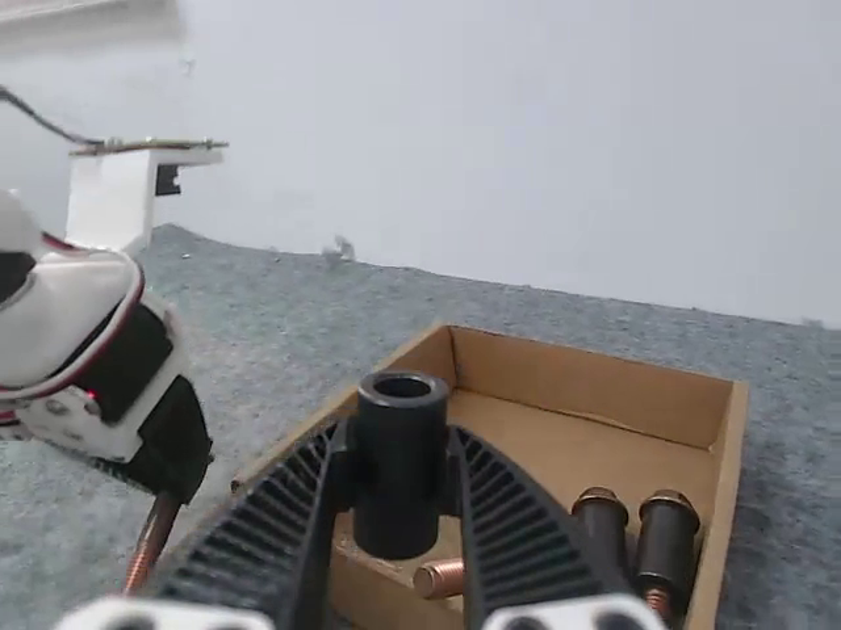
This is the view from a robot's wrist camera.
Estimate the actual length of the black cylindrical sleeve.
3.5 centimetres.
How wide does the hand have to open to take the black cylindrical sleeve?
1.6 centimetres.
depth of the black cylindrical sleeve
10.6 centimetres.
